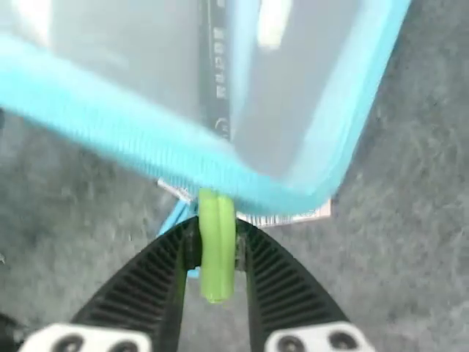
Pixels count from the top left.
Q: Say the depth of the green pen @ (216,272). A rough figure will do.
A: around 12 cm
Q: What's the overall length of the green pen @ (216,272)? A rough figure will do.
A: around 4 cm
